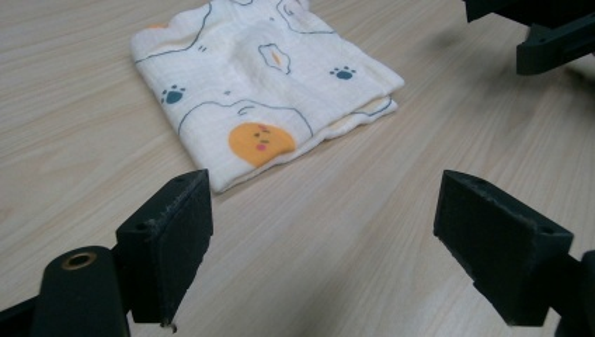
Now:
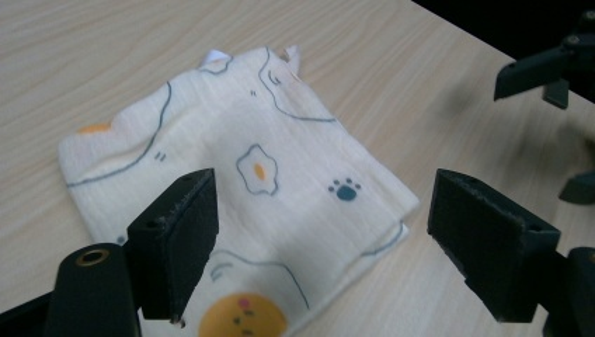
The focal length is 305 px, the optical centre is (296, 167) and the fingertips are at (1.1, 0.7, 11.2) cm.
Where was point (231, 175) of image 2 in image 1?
[254, 55]
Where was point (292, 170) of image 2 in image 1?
[301, 62]
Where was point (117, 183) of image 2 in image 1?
[171, 57]
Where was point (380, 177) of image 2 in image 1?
[372, 65]
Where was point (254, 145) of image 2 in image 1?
[272, 44]
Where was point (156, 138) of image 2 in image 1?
[200, 35]
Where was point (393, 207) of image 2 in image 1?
[382, 83]
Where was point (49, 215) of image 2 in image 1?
[123, 84]
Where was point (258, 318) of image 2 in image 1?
[273, 134]
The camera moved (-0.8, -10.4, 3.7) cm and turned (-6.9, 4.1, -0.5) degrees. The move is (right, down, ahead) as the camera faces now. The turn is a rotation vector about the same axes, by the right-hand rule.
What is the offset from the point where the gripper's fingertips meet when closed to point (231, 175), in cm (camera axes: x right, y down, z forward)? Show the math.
Match in image 1: (254, 55)
Lens distortion: small
Without the rotation = (254, 55) rotated by (6.9, -4.1, 0.5) degrees = (230, 9)
Shift in y = 9 - 175 = -166 px
Pixels from centre = 9 - 167 = -158 px
Depth = (focal length × move down - pixels from centre × move ahead) / shift = (305 × (-10.4) - (-158) × 3.7) / (-166) = (-3172 - (-584.6)) / (-166) = -2587.4 / (-166) = 15.6 cm
Right of the camera = (x - centre x) × depth / focal length = (231 - 296) × 15.6 / 305 = -3.3 cm
Down from the camera = (y - centre y) × depth / focal length = (175 - 167) × 15.6 / 305 = 0.4 cm
Offset = (right, down, depth) - fingertips = (-3.3, 0.4, 15.6) - (1.1, 0.7, 11.2) = (-4.4, -0.3, 4.4) cm
Between the fingers? no
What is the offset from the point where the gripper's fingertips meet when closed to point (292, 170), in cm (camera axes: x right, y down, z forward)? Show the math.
Match in image 1: (301, 62)
Lens distortion: small
Without the rotation = (301, 62) rotated by (6.9, -4.1, 0.5) degrees = (280, 19)
Shift in y = 19 - 170 = -151 px
Pixels from centre = 19 - 167 = -148 px
Depth = (focal length × move down - pixels from centre × move ahead) / shift = (305 × (-10.4) - (-148) × 3.7) / (-151) = (-3172 - (-547.6)) / (-151) = -2624.4 / (-151) = 17.4 cm
Right of the camera = (x - centre x) × depth / focal length = (292 - 296) × 17.4 / 305 = -0.2 cm
Down from the camera = (y - centre y) × depth / focal length = (170 - 167) × 17.4 / 305 = 0.2 cm
Offset = (right, down, depth) - fingertips = (-0.2, 0.2, 17.4) - (1.1, 0.7, 11.2) = (-1.3, -0.5, 6.2) cm
Between the fingers? no
